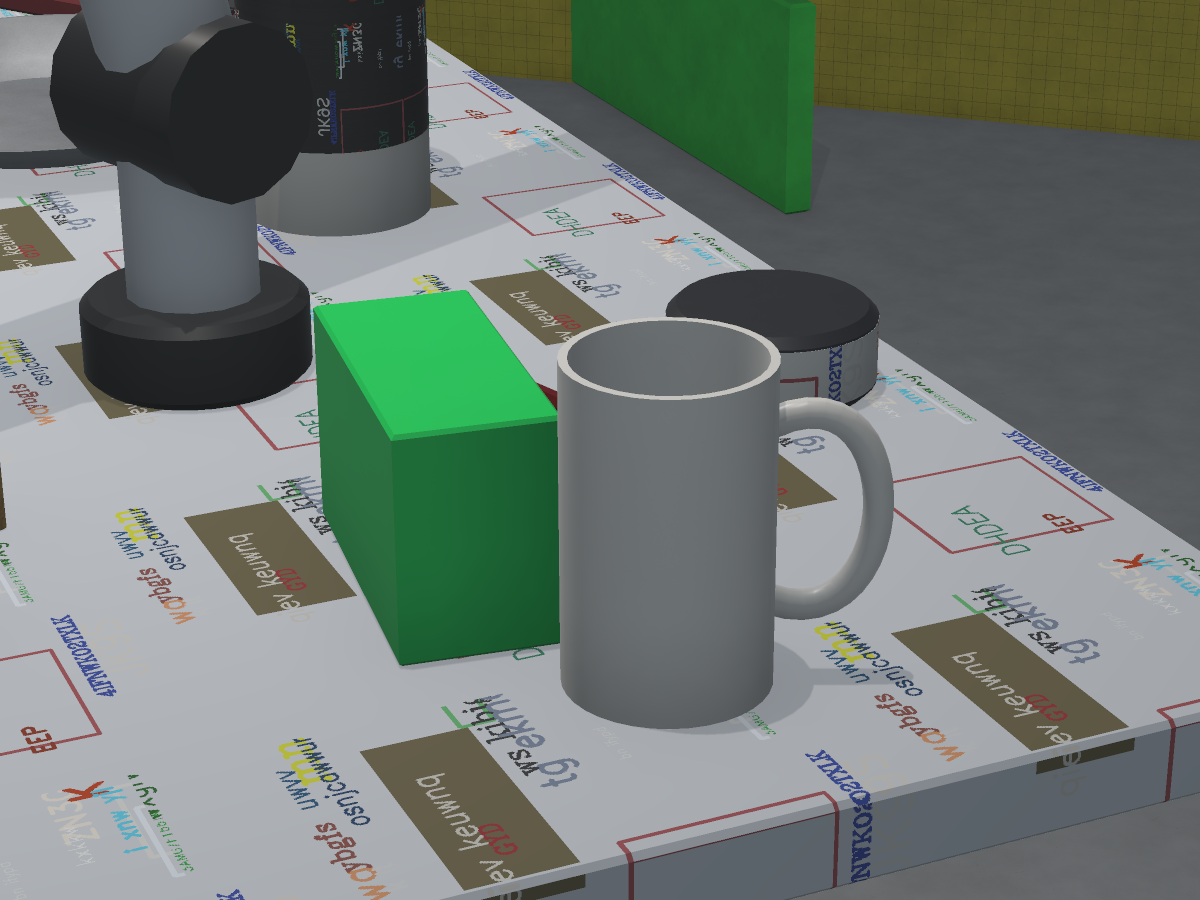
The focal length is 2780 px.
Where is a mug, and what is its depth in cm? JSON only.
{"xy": [686, 518], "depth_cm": 83.4}
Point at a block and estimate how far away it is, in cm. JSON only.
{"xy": [439, 475], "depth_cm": 87.7}
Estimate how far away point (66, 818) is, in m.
0.81
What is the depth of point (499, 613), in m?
0.90
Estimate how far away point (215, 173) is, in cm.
106.4
